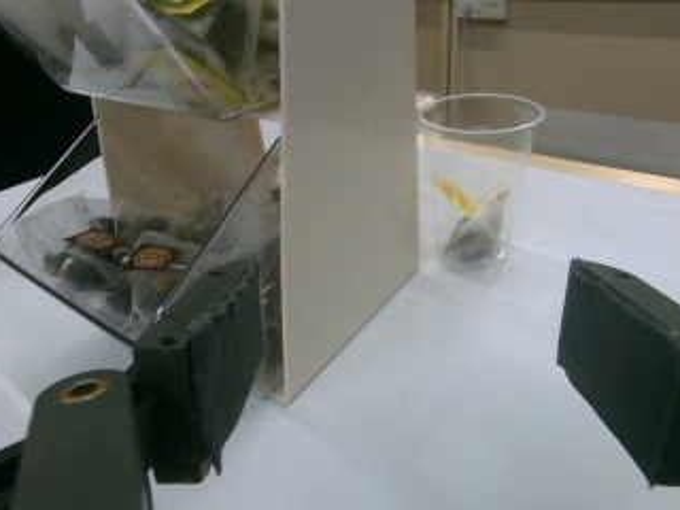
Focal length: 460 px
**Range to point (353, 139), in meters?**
About 0.202 m

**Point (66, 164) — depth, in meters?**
About 0.245 m

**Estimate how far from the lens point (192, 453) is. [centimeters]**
About 7.1 cm

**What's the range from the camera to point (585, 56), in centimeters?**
About 131.0 cm

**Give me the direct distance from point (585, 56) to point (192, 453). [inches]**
About 61.9 in

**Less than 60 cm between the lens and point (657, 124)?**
No

